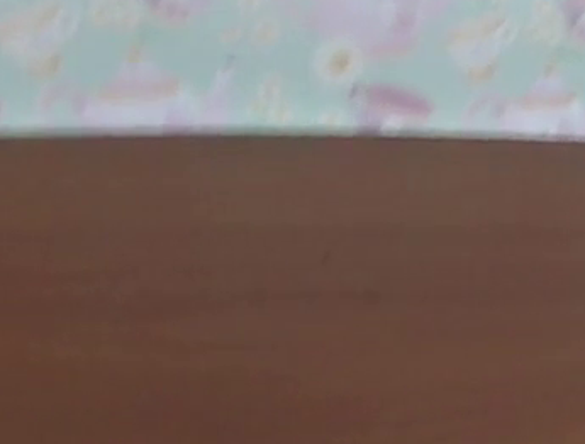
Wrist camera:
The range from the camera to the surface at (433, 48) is 19 in.
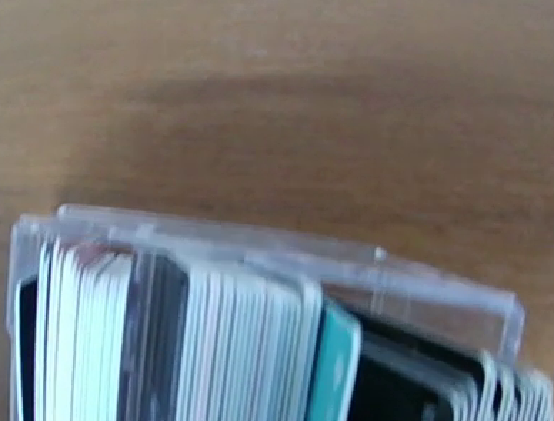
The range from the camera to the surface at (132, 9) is 6 in.
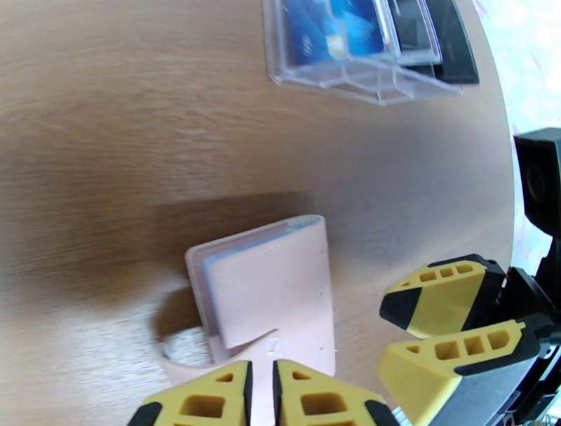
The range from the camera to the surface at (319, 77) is 6 in.
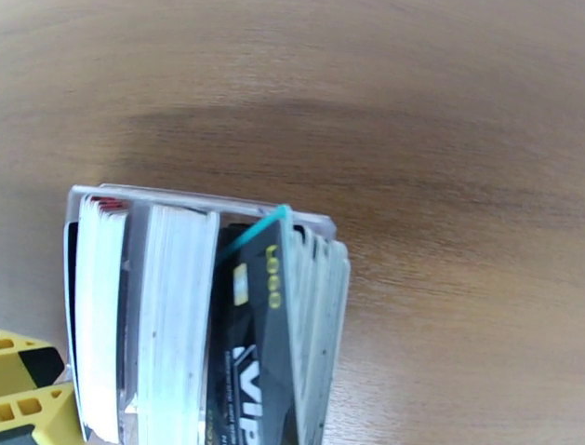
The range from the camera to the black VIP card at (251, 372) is 4 in.
